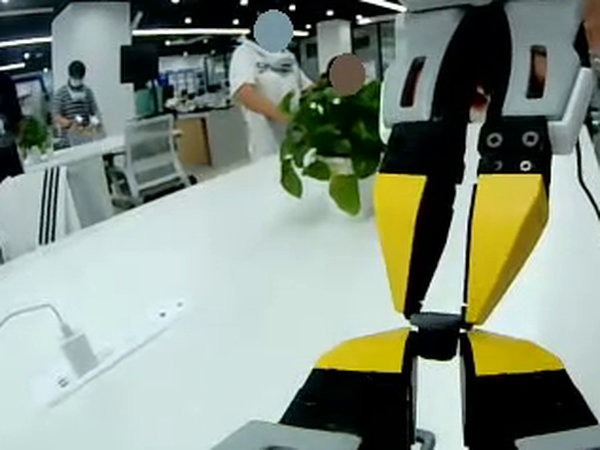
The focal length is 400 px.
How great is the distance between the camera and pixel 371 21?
513.0 cm

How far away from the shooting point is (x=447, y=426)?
0.310 metres

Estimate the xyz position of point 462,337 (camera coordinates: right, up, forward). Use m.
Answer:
(0.045, -0.034, 0.106)

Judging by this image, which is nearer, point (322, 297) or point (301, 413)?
point (301, 413)

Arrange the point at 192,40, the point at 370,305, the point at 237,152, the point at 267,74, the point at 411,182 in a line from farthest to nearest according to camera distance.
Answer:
the point at 192,40 → the point at 237,152 → the point at 267,74 → the point at 370,305 → the point at 411,182

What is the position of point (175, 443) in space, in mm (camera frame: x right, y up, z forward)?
(-141, -215, 344)

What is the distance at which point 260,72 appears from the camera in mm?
1709

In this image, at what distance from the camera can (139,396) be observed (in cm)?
41.3

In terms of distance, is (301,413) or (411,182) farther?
(411,182)

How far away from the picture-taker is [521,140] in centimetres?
10.8

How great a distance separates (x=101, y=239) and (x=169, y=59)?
6.034 meters

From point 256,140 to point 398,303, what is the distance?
1.750m

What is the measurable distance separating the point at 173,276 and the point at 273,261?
18.8 cm

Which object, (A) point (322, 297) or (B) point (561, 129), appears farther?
(A) point (322, 297)

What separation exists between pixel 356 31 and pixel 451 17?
5856 millimetres

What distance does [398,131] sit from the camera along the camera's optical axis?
14.2 centimetres

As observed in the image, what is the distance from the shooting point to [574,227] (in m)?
0.591

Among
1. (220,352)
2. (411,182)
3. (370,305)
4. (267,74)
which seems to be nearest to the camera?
(411,182)

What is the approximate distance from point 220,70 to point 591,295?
6601 millimetres

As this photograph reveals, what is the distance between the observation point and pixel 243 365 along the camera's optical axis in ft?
1.484

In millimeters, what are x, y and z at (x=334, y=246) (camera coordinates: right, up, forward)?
(61, -39, 722)

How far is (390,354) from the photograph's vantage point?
0.318 ft

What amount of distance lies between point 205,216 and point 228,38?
5918 millimetres
